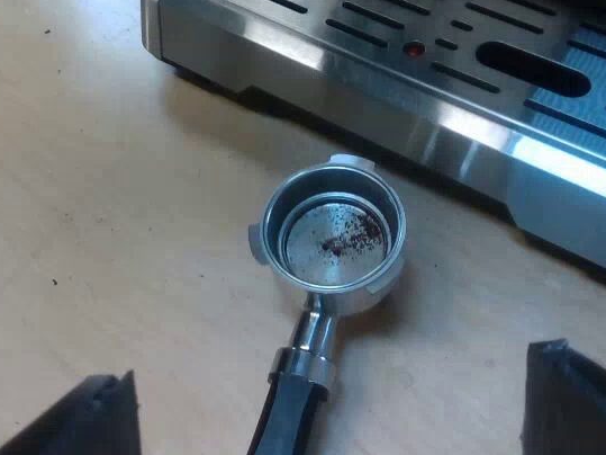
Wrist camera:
What's the z-distance of point <182, 136> from the camera, in cm? Roughly is fine. Just the number.
Answer: 40
Say whether point <310, 115> sits closer to the lens than point <39, 323> does.
Answer: No
Using depth, how far is point <310, 115> from the tray located at <432, 128>, in cm? Roughly is fine. Just the number.
Answer: 10
Tell me the distance between the camera and the tray located at <432, 128>. Measure in cm. Roughly is fine. Just the number.
Answer: 32
Find the distance between point <364, 136> and the camera. Measure in cm. Roughly is fine. Just the number.
Answer: 35
distance camera point <541, 239>
Measure in cm. Roughly is fine. Just the number.
Answer: 34
How far off is point <208, 280> from whoever took this picture, in cm? Roughly is fine. Just the number.
Answer: 34
